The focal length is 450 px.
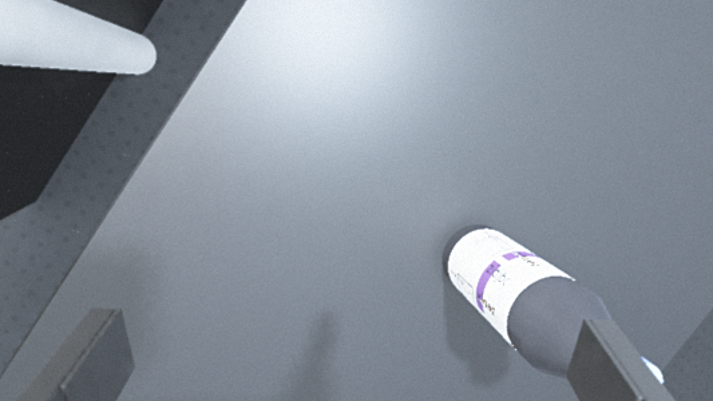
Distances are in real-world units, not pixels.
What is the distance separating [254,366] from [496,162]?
0.27 meters

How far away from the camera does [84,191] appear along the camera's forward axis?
1.10 meters

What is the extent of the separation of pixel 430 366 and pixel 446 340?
0.03 metres

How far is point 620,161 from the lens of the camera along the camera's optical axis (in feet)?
1.34

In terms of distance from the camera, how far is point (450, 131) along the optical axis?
0.37 metres

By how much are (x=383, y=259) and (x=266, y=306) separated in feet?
0.34

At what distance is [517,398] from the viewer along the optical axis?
45.3 centimetres

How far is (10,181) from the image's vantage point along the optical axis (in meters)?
0.85

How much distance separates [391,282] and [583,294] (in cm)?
16.2

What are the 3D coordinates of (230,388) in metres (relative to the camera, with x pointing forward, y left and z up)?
(0.388, 0.107, -0.160)

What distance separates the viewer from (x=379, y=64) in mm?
345

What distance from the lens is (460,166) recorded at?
37.9cm

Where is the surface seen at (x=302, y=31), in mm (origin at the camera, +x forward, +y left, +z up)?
(328, 39, 123)

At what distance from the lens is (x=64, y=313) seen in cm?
34.5
